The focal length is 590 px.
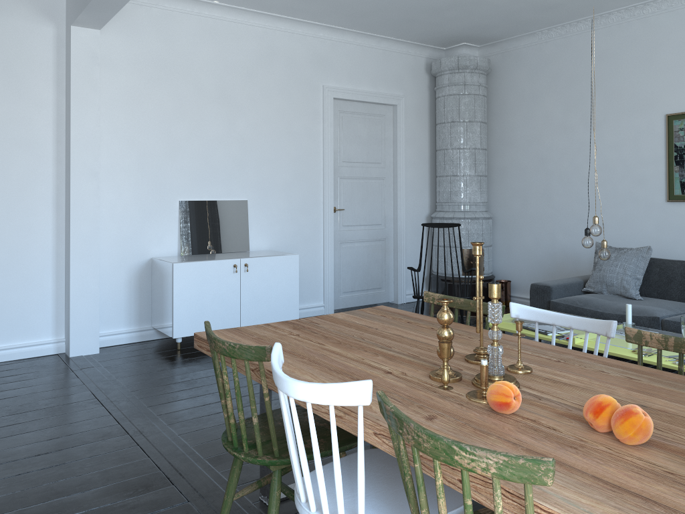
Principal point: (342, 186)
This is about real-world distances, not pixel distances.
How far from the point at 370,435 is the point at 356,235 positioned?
5.20 metres

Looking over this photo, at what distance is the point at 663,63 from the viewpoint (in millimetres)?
5525

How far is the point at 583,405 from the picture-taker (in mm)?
1601

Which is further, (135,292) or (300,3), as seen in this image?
(300,3)

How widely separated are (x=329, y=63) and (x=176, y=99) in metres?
1.80

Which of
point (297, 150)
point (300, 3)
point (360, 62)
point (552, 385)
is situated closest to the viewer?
point (552, 385)

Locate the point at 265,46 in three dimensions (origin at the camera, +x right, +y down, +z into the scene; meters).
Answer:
(-0.78, -1.42, 5.97)

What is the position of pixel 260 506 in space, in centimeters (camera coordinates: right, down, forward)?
(-34, 132, 243)

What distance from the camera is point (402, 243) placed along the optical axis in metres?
6.98

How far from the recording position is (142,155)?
17.2 feet

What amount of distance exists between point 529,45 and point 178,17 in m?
3.88

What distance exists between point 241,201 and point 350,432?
14.4ft

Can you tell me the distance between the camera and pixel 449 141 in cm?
691

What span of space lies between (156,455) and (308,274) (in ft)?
11.1

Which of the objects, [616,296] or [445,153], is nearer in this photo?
[616,296]

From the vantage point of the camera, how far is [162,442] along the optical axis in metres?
3.05

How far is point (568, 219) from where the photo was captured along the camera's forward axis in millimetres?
6327

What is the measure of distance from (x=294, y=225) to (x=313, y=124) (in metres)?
1.11

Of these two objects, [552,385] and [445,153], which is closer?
[552,385]

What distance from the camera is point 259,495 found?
2503 mm

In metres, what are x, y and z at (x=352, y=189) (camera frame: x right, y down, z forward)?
(0.11, 0.03, 6.66)

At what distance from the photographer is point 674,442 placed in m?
1.36

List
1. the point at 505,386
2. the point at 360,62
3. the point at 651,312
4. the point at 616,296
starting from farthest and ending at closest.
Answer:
the point at 360,62, the point at 616,296, the point at 651,312, the point at 505,386
